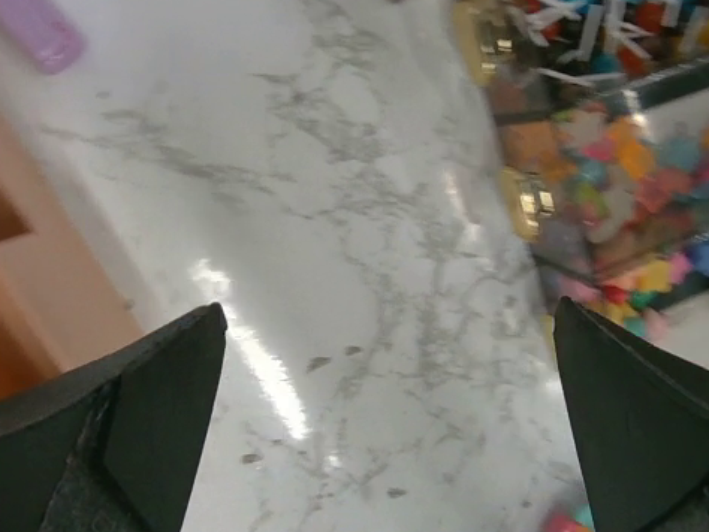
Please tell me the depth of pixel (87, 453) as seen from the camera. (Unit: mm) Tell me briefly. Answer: The camera sees pixel (87, 453) at a depth of 87 mm.
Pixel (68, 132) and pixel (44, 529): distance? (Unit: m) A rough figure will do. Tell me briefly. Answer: A straight line from pixel (68, 132) to pixel (44, 529) would be 0.24 m long.
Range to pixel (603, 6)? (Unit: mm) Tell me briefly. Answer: Pixel (603, 6) appears at a camera distance of 284 mm.
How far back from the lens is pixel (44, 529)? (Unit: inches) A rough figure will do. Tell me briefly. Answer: Along the camera's viewing axis, pixel (44, 529) is 3 in out.
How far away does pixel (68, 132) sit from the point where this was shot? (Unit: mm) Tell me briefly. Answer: The camera sees pixel (68, 132) at a depth of 280 mm.
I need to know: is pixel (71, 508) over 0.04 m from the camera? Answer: Yes
